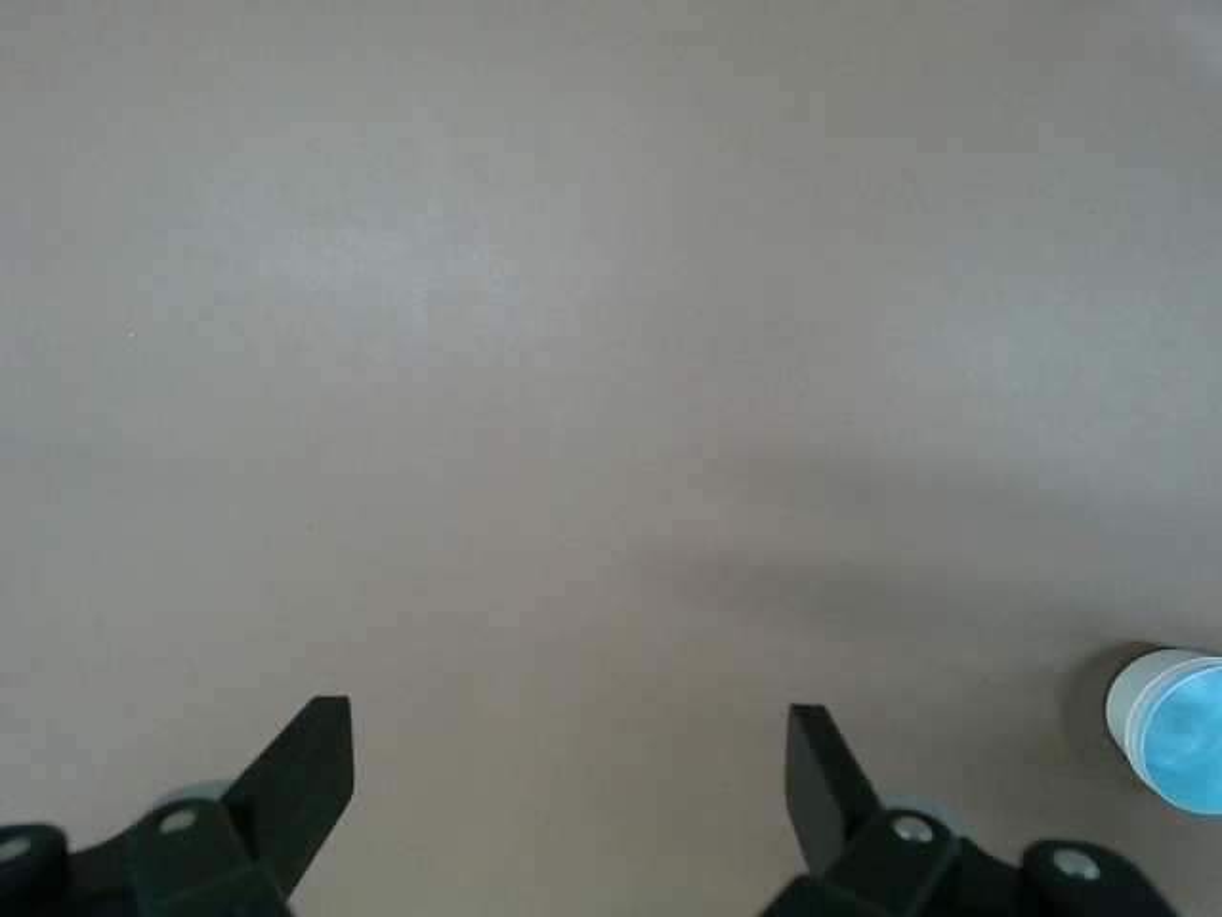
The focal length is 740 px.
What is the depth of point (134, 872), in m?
0.095
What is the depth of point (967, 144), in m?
0.545
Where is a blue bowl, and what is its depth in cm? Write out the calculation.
Location: (1175, 728)
Opposite edges: (1162, 650), (1162, 797)
Span in pixels = 797 − 650 = 147 px
True span ≈ 10.9 cm
Depth = focal length × true span ÷ span in pixels = 740 × 10.9 ÷ 147 = 54.9 cm
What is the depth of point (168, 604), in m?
0.615
